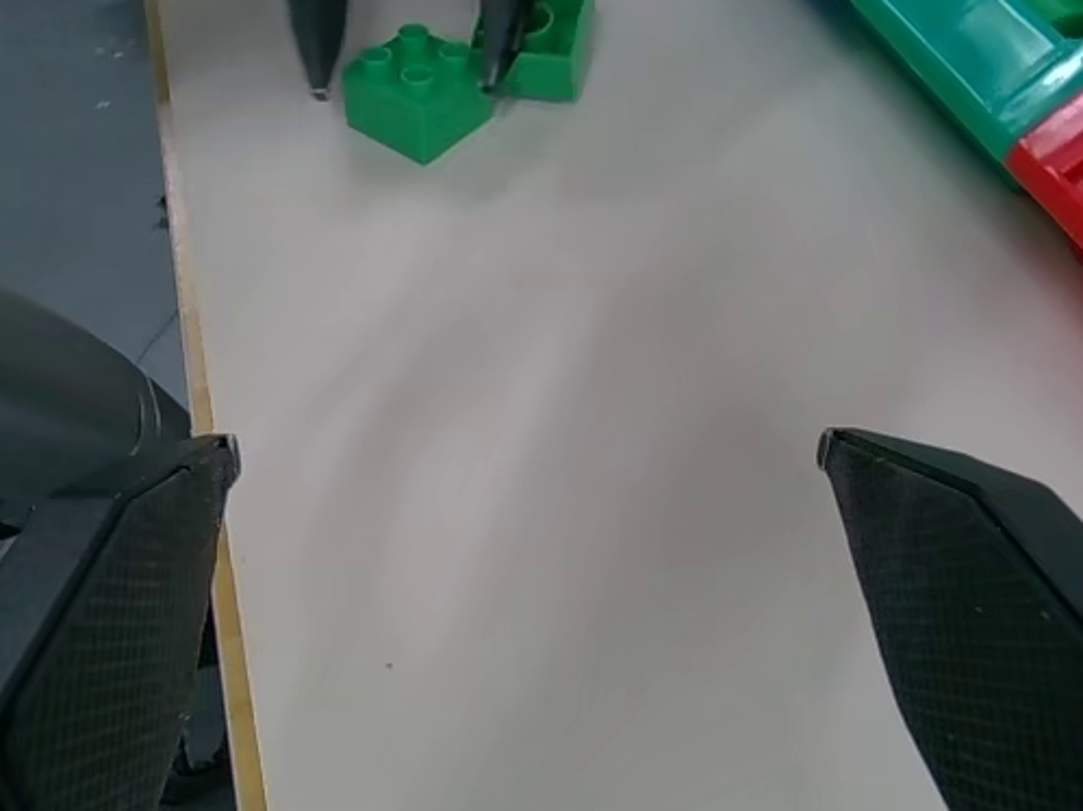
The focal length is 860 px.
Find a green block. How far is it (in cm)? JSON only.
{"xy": [411, 89], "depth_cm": 23.6}
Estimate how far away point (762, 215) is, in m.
0.23
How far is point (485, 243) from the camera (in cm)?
22.7
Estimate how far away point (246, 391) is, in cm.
19.8
